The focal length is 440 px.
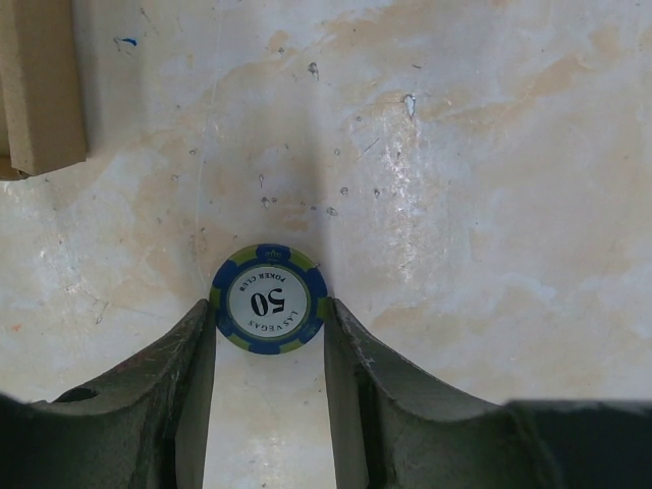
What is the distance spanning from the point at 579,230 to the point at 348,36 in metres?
0.097

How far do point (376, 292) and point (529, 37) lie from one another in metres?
0.089

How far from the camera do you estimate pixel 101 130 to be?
5.03 inches

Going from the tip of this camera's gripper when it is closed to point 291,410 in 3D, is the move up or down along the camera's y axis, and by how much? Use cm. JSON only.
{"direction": "down", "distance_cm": 4.0}

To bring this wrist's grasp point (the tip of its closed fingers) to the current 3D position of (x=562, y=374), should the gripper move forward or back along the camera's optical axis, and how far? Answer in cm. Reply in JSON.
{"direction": "forward", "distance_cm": 2.0}

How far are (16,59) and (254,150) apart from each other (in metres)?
0.064

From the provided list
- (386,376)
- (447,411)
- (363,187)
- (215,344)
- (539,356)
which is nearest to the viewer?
(447,411)

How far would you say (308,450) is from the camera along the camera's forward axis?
0.557 ft

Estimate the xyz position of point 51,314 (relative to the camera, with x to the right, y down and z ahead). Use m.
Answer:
(-0.095, 0.024, 0.144)

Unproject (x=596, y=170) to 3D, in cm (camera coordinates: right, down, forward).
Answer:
(8.4, -2.3, 14.5)

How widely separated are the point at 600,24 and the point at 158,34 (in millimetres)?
126

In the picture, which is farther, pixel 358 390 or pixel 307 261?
pixel 307 261

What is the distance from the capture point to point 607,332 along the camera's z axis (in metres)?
0.164

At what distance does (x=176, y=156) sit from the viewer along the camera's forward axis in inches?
5.20

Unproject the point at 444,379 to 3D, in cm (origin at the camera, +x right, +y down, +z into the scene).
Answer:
(4.3, 4.9, 16.4)

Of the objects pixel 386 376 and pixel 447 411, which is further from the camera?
pixel 386 376

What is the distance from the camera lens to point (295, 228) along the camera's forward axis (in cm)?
14.2

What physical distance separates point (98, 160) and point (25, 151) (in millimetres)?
33

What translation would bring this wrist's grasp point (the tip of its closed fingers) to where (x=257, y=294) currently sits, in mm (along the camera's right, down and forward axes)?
(-5, -5, -4)

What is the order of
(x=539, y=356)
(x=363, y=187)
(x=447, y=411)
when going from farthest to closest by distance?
(x=539, y=356), (x=363, y=187), (x=447, y=411)

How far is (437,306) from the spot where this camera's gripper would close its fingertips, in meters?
0.056

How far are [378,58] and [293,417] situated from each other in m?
0.127

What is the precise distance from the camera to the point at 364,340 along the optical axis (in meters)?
0.106

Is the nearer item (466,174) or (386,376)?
(386,376)

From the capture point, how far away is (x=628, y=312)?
0.162m

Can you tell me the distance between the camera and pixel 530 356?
0.164 meters

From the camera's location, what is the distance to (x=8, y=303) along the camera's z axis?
5.57 inches
